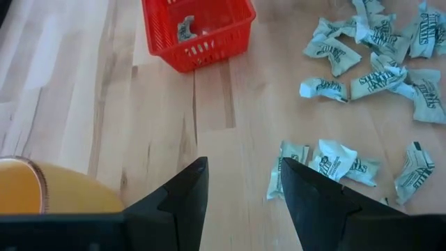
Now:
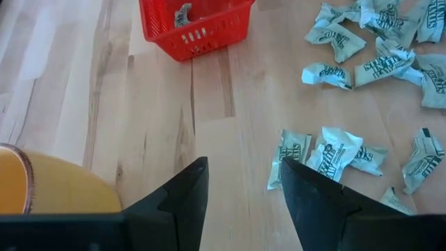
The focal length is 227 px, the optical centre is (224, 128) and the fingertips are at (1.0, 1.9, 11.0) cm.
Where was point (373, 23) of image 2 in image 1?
[368, 39]
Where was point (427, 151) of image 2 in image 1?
[418, 164]
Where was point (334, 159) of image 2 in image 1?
[330, 171]
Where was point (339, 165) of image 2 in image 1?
[335, 177]
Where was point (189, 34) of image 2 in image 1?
[192, 48]
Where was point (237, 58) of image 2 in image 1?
[237, 70]
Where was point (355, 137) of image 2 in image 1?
[349, 150]
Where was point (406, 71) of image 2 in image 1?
[399, 86]
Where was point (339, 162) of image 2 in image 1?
[334, 173]
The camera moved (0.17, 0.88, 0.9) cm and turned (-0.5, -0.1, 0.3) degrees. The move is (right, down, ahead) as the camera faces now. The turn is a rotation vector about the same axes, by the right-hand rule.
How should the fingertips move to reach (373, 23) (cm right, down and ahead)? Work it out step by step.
In image 1: (368, 39)
Lens distortion: small
With the camera's turn undone = (368, 39) rotated by (0.5, 0.1, -0.3) degrees = (369, 36)
Disparity in y = 36 - 23 = 13 px
Pixels from centre = 36 - 128 = -92 px
Depth = (focal length · move down - pixels from centre · move ahead) / disparity = (227 · 0.88 - (-92) · 0.9) / 13 = (199.76 - (-82.8)) / 13 = 282.56 / 13 = 21.7 cm
Right of the camera ≈ 14.4 cm
Down from the camera ≈ -10.2 cm
From the fingertips = (right, down, depth) - fingertips = (14.4, -10.2, 21.7) - (1.0, 1.9, 11.0) = (13.4, -12.1, 10.7) cm
Is that point where the fingertips would close? no
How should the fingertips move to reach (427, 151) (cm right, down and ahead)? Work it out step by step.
In image 1: (418, 164)
Lens distortion: small
With the camera's turn undone = (418, 164) rotated by (0.5, 0.1, -0.3) degrees = (419, 161)
Disparity in y = 161 - 151 = 10 px
Pixels from centre = 161 - 128 = 33 px
Depth = (focal length · move down - pixels from centre · move ahead) / disparity = (227 · 0.88 - 33 · 0.9) / 10 = (199.76 - 29.7) / 10 = 170.06 / 10 = 17.0 cm
Right of the camera ≈ 15.4 cm
Down from the camera ≈ 1.8 cm
From the fingertips = (right, down, depth) - fingertips = (15.4, 1.8, 17.0) - (1.0, 1.9, 11.0) = (14.4, -0.1, 6.0) cm
Is that point where the fingertips would close? no
